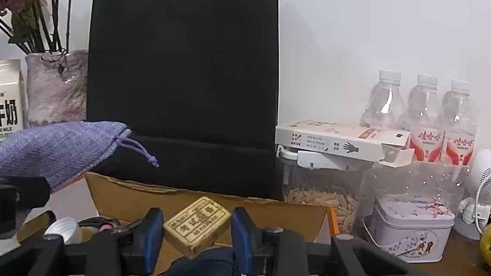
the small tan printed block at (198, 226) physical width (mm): 23
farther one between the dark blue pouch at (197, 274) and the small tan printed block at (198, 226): dark blue pouch
